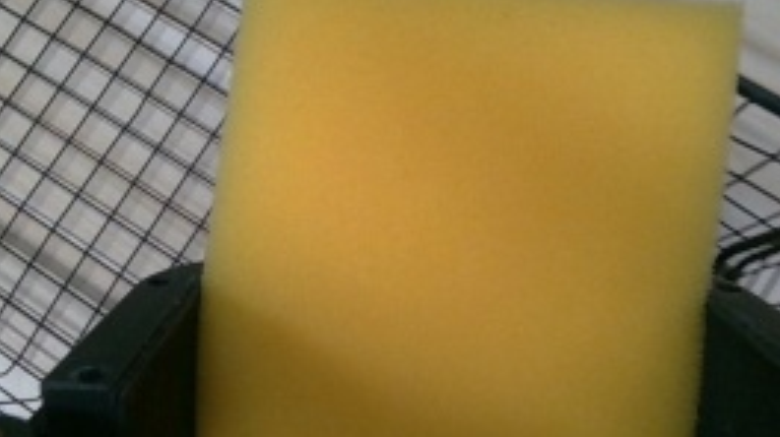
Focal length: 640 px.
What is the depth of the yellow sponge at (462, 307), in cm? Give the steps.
Real span: about 6.7 cm
Endpoints: (205, 277), (701, 336)
Span in the image = sqrt((701 - 205)^2 + (336 - 277)^2) = 499 px
Depth = focal length * real span / span in the image = 640 * 6.7 / 499 = 8.6 cm
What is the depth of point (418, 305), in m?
0.084
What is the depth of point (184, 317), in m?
0.083
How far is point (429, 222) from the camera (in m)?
0.083
